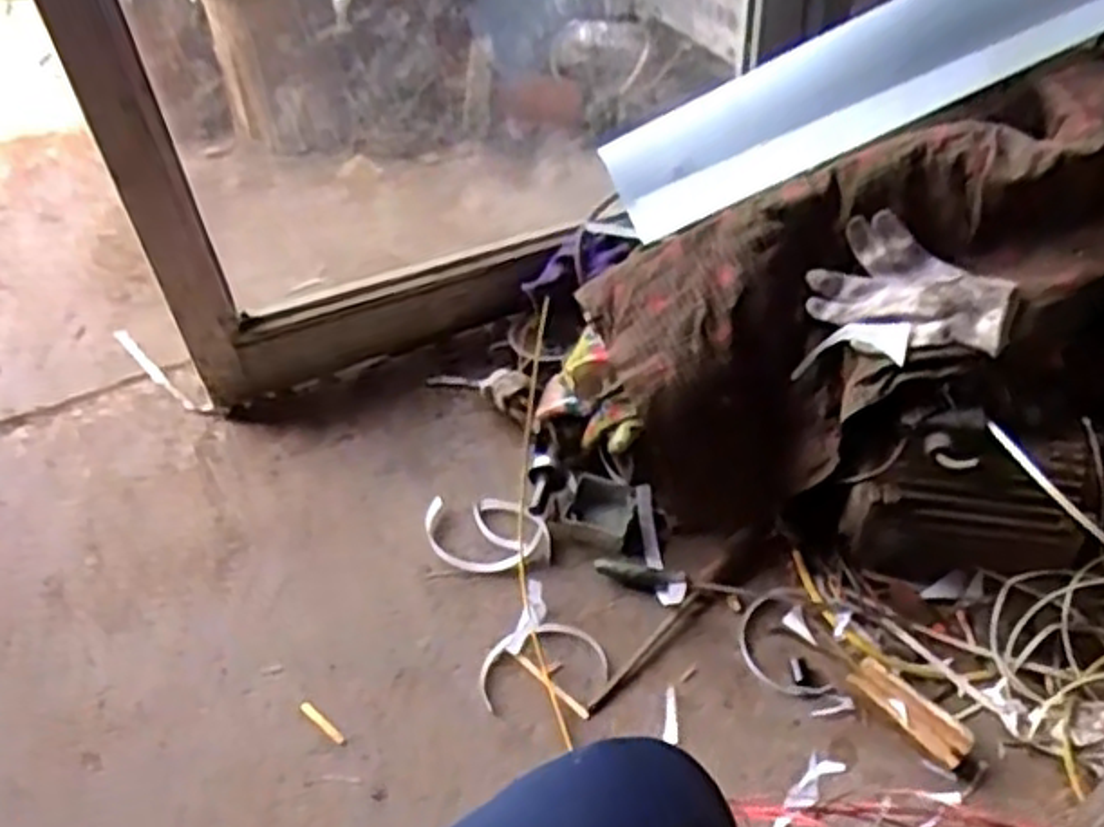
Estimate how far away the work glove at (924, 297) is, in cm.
98.7
